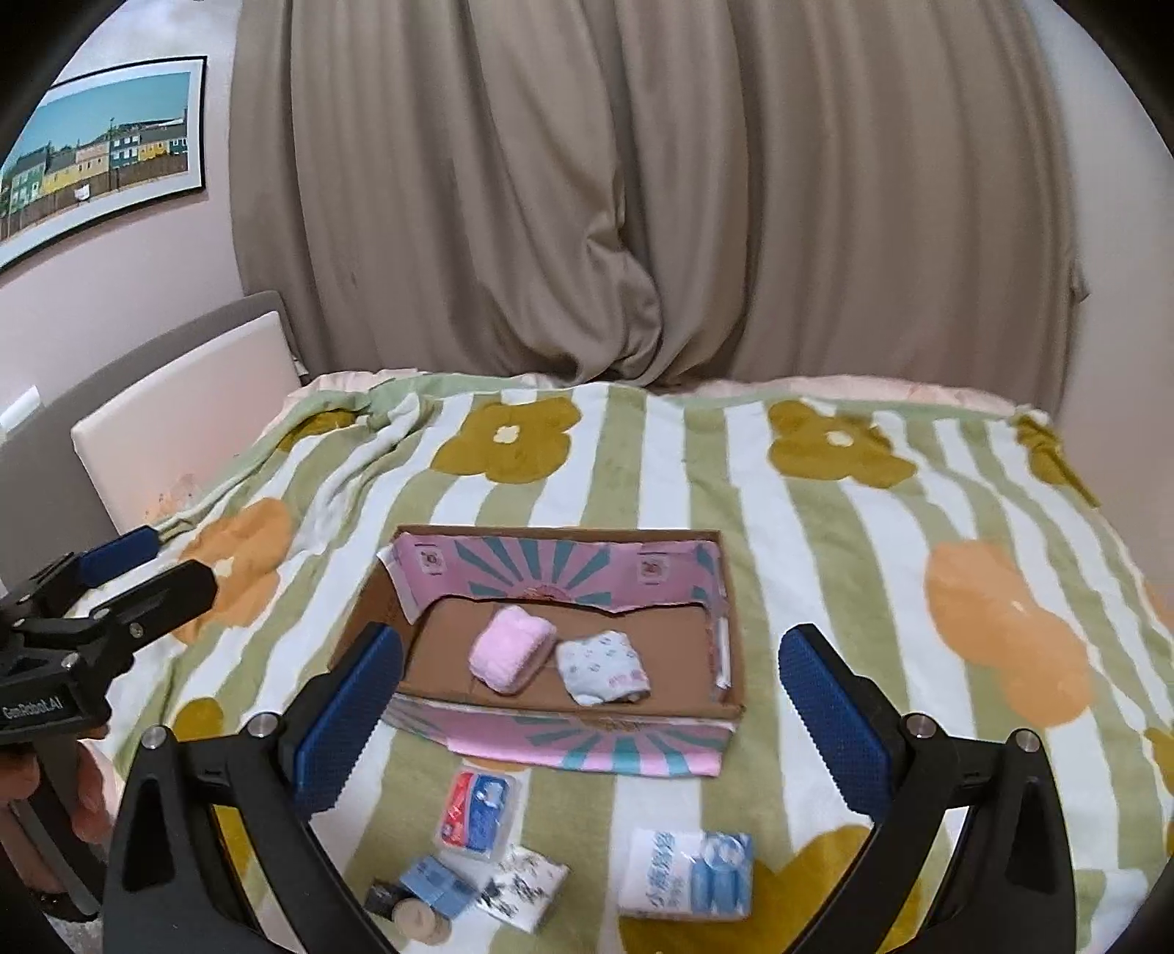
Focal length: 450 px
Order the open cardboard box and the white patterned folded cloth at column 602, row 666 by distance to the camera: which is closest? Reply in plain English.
The white patterned folded cloth, I think.
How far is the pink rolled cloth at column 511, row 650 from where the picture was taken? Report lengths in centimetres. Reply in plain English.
Approximately 37.8cm.
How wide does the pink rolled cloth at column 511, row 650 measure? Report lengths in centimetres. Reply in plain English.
That'd be about 5.8cm.
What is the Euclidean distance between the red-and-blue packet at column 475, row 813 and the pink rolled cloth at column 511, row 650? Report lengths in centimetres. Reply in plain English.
14.8cm or so.
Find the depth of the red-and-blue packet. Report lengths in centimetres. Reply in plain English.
27.9cm, roughly.
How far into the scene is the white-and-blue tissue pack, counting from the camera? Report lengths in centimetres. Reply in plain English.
21.5cm.
